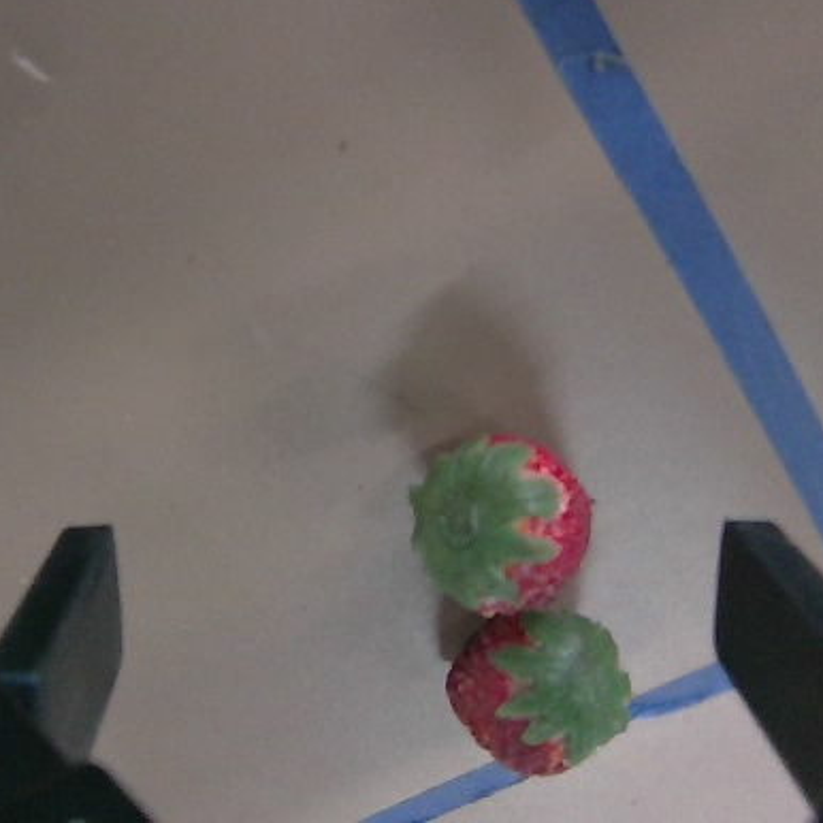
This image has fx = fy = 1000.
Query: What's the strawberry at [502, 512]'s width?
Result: about 3.0 cm
